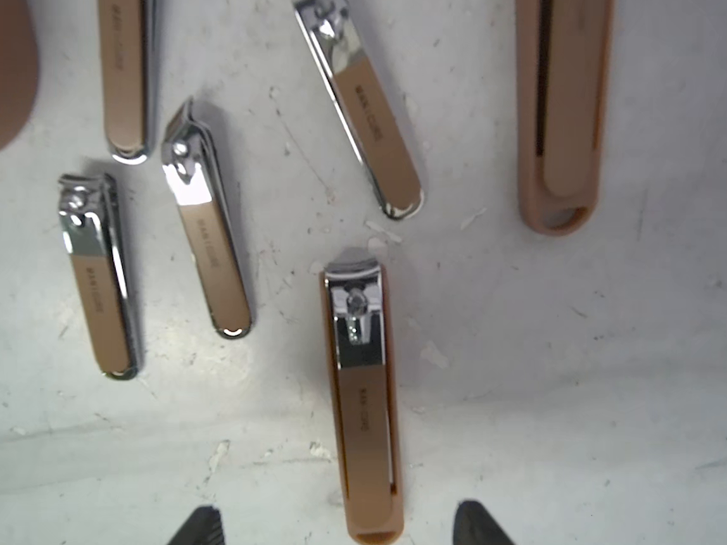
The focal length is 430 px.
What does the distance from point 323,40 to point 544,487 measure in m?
0.143

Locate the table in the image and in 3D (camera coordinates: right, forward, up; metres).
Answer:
(721, 375), at (0.110, 0.139, -0.030)

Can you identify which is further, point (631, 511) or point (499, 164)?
point (631, 511)

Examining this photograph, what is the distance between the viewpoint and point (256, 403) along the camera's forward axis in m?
0.132

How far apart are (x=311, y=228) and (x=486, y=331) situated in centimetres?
6.0

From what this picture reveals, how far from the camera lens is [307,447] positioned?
5.35 inches

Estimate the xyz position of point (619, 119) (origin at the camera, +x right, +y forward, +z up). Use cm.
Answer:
(6.8, 12.1, 3.8)

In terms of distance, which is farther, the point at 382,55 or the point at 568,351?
the point at 568,351

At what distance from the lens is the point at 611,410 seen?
0.457 ft

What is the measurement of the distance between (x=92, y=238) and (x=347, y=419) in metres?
0.083

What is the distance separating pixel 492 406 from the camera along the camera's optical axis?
0.137 metres

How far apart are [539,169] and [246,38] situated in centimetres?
8.2

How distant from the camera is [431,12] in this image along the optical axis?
0.113 meters

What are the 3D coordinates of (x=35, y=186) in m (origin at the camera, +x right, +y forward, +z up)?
(-0.093, 0.115, 0.023)

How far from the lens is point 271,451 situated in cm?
13.6

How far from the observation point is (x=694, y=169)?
125 millimetres

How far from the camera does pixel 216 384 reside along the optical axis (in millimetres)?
129

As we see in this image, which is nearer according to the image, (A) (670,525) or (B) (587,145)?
(B) (587,145)
